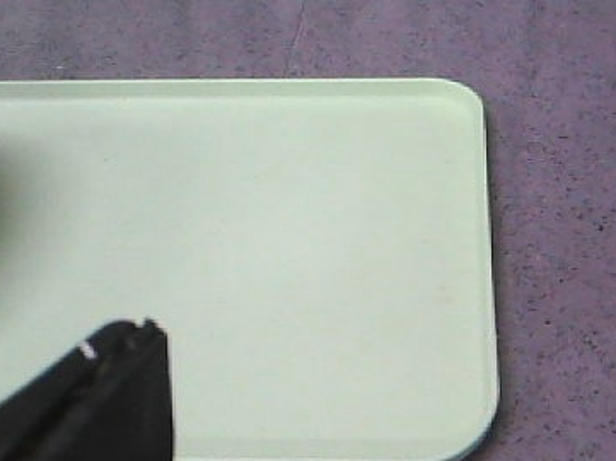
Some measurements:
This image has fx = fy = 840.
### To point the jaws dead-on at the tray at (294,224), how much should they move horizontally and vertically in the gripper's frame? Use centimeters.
left: 6.6 centimeters / down: 11.8 centimeters

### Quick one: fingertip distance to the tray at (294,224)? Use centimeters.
31.9 centimeters

